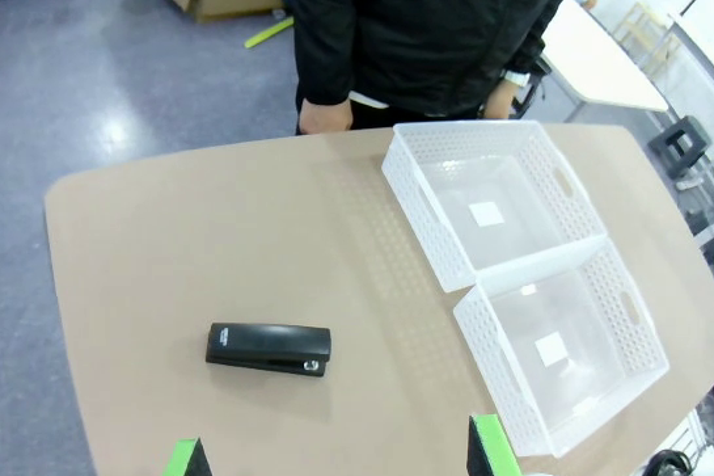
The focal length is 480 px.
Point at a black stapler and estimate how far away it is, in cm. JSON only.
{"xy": [267, 349], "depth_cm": 42.7}
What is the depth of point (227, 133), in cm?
174.5
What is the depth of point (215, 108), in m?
1.787
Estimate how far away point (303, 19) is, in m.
0.591
